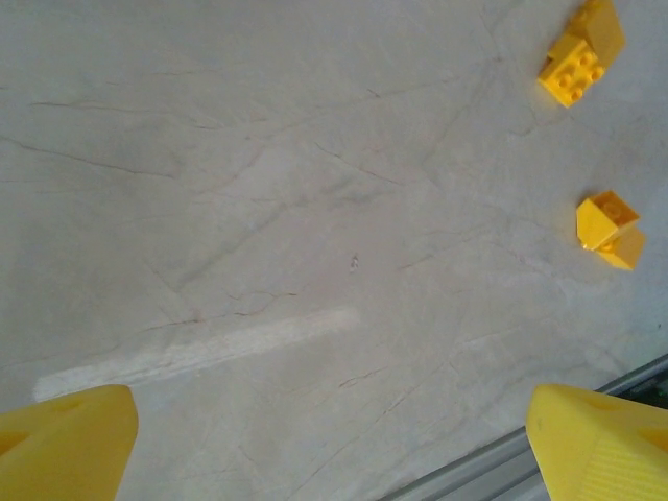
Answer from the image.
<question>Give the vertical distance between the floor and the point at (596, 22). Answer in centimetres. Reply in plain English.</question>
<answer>The point at (596, 22) is 1.5 centimetres above the floor.</answer>
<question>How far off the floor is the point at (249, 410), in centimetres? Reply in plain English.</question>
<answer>Measured up from the floor, the point at (249, 410) is at 0.0 centimetres.</answer>
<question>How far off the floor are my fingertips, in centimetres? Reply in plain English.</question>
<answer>To bring its tips level with the floor, the hand must descend 11.7 centimetres.</answer>
